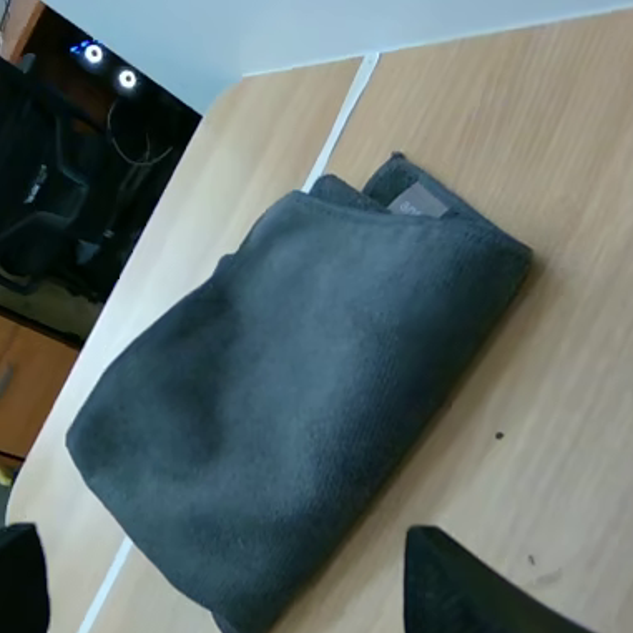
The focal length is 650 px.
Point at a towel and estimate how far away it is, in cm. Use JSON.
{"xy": [278, 391], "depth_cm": 31.3}
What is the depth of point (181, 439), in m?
0.330
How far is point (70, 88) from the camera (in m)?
2.212
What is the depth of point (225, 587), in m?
0.283
